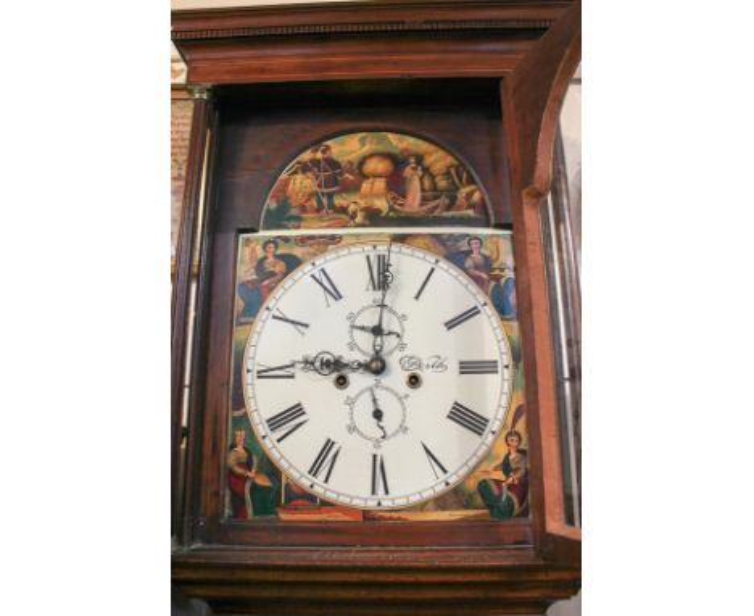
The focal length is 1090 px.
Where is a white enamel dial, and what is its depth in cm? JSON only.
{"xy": [389, 394], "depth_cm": 125.9}
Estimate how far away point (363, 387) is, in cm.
126.3
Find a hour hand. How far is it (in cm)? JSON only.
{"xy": [331, 363], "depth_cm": 126.9}
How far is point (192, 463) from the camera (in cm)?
123.2
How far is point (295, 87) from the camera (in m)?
1.322
